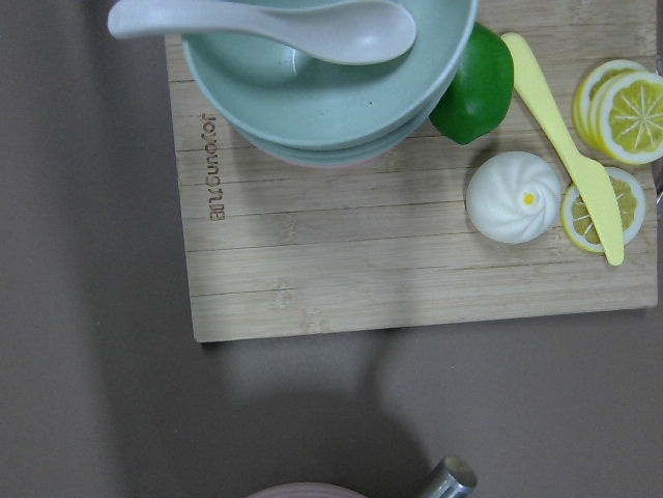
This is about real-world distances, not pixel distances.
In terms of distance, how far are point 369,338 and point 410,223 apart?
88 mm

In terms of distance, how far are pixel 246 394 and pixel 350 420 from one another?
79 millimetres

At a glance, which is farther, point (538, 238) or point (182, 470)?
point (182, 470)

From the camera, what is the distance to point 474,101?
0.893 feet

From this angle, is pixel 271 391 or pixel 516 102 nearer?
pixel 516 102

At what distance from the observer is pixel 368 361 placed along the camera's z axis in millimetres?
346

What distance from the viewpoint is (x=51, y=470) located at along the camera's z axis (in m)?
0.346

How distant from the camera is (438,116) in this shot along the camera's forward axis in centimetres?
28.9

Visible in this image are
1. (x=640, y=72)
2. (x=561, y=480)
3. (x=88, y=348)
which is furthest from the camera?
(x=561, y=480)

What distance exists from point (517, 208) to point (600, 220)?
74 millimetres

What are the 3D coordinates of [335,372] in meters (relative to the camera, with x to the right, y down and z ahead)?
(0.002, 0.091, 0.346)

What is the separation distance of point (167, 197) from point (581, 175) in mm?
278

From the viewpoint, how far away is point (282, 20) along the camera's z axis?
231mm

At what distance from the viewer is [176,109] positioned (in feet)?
1.015

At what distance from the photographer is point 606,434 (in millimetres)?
360

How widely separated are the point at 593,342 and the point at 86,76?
0.399 metres

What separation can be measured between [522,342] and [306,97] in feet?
0.762

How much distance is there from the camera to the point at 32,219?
1.066 feet

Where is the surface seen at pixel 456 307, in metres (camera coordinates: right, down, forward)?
(0.085, 0.042, 0.331)

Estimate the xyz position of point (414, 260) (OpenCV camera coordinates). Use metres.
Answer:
(0.056, 0.009, 0.327)

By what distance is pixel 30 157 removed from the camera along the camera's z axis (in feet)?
1.049

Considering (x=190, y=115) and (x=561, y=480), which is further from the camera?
(x=561, y=480)

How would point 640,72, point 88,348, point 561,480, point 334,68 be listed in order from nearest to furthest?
point 334,68 → point 640,72 → point 88,348 → point 561,480
